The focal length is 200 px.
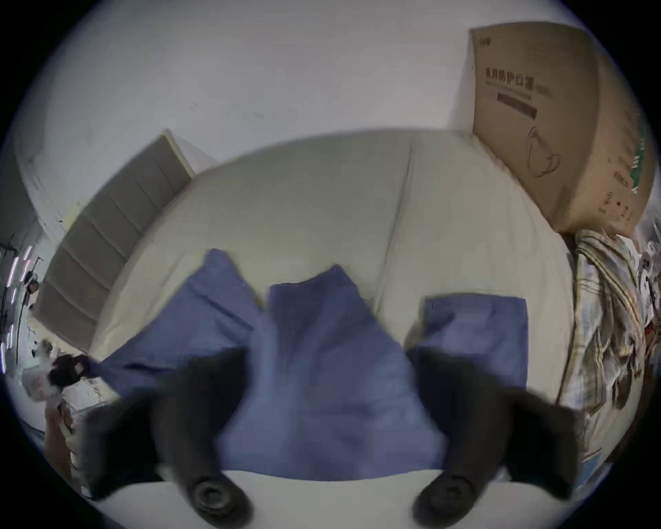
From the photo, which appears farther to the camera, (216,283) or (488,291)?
(216,283)

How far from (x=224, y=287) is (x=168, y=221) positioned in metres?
0.645

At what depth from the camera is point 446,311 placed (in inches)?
8.26

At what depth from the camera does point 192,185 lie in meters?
0.845

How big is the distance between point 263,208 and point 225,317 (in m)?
0.280

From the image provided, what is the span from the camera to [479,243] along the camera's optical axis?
0.265 metres

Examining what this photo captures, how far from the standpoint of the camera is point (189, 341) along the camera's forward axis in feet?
0.882

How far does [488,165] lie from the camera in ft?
1.302

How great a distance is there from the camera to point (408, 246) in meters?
0.291

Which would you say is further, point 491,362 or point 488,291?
point 488,291

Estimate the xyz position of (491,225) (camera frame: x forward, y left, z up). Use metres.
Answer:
(0.280, -0.300, 0.073)

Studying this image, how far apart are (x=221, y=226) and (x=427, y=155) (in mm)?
605

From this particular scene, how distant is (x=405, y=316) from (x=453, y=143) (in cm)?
65.3

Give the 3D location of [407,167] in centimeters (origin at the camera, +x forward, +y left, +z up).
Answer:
(43.8, -19.9, 25.1)

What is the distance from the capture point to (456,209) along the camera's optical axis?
0.318 metres

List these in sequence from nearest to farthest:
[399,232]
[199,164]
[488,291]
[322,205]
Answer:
[488,291]
[399,232]
[322,205]
[199,164]

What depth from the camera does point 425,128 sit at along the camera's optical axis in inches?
24.72

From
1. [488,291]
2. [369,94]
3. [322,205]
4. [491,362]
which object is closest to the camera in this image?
[491,362]

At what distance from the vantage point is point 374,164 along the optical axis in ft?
1.562

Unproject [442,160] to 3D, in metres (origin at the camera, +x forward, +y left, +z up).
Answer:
(0.437, -0.311, 0.290)

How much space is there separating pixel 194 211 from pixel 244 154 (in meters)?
0.475

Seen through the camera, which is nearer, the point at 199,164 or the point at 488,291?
the point at 488,291

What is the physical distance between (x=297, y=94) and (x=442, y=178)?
2.250ft
